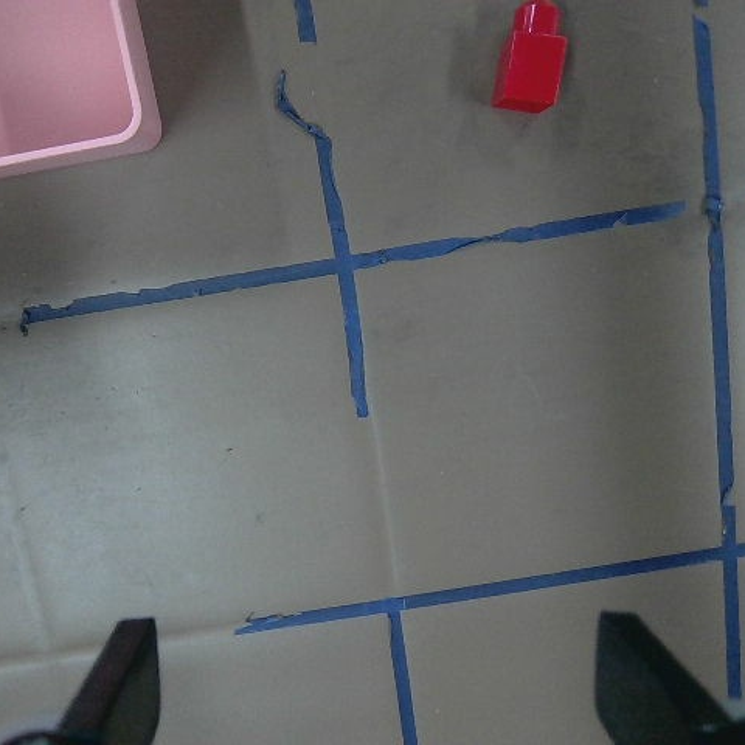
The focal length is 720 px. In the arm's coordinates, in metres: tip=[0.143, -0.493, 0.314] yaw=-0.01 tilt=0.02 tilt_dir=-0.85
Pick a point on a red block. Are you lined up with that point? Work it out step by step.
Red block: at (531, 62)
Spot straight below the gripper: (333, 399)
Gap right in the image ~ 0.116 m
Gap up in the image ~ 0.198 m
Image right, in the arm's axes = (cos(yaw), sin(yaw)) = (cos(-0.01), sin(-0.01)) = (1.000, -0.010)
Image up, in the arm's axes = (-sin(yaw), cos(yaw)) = (0.010, 1.000)
Move = gap right * image right + gap up * image up = 0.116 * (1.000, -0.010) + 0.198 * (0.010, 1.000) = (0.118, 0.197) m
Target = tip + move = (0.143, -0.493) + (0.118, 0.197) = (0.261, -0.296) m
Distance to move = sqrt(0.118**2 + 0.197**2) = 0.230 m
Lined up (within 0.02 m)? 0.230 >= 0.02, so no
